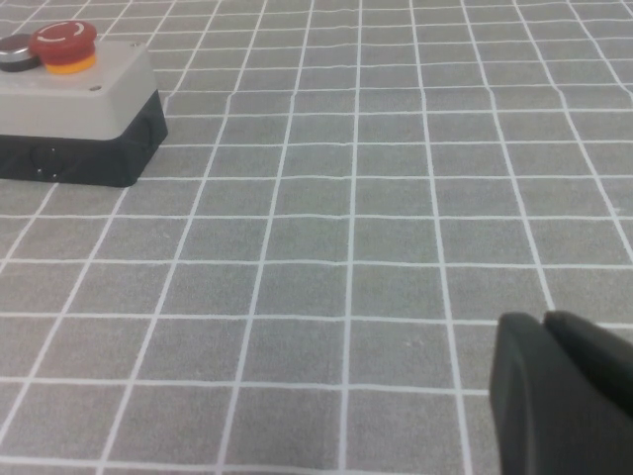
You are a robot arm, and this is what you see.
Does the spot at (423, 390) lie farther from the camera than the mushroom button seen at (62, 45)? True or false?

False

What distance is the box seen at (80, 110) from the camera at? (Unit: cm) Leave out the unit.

34.9

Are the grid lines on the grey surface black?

No, the grid lines are white or very light grey.

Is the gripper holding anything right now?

No object is visible in the grip, just the dark gripper part at the lower right over the tiled surface.

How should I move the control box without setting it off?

Grip it by the sides of its housing and keep the fingers clear of the buttons on top.

